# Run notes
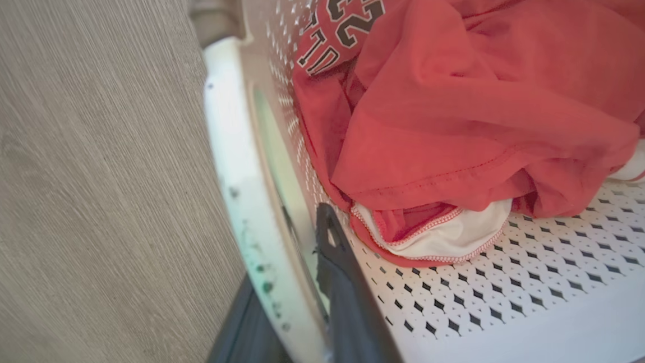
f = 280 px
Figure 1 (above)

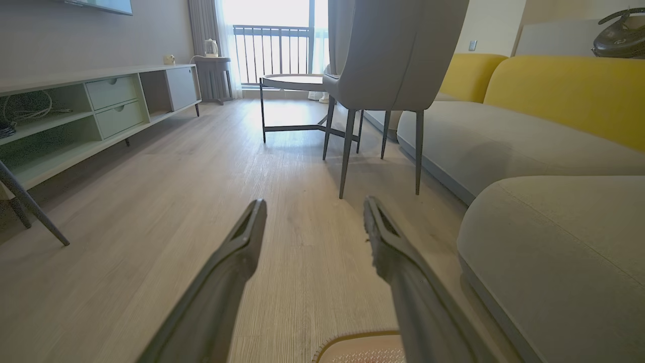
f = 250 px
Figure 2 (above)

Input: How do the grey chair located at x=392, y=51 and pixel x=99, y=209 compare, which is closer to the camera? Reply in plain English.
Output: The grey chair located at x=392, y=51 is nearer the lens.
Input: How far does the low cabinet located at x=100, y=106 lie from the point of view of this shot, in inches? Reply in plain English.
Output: The low cabinet located at x=100, y=106 sits about 50.7 inches away.
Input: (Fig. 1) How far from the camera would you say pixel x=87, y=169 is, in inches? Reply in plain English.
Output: I'd estimate 10.9 inches.
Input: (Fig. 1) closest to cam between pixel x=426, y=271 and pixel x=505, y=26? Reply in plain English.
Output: Pixel x=505, y=26, I think.
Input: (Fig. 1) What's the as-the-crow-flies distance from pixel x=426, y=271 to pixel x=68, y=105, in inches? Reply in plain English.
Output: They're about 14.1 inches apart.
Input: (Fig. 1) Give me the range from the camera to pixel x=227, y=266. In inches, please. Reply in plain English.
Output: The depth is 13.4 inches.
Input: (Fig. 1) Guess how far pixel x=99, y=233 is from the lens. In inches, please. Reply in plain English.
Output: 11.8 inches.
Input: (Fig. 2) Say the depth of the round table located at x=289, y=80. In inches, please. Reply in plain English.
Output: Estimated at 61.9 inches.
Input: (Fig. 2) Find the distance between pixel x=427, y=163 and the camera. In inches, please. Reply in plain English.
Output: The camera is 55.5 inches from pixel x=427, y=163.
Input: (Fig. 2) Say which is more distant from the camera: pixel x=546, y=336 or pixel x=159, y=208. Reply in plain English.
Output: Pixel x=159, y=208 sits farther back.
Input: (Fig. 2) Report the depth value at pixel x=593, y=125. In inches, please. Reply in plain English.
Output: It's 43.3 inches away.
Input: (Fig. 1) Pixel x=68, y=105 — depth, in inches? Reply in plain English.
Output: About 10.1 inches from the camera.
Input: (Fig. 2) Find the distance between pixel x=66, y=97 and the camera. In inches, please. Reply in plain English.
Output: I'd say 46.3 inches.
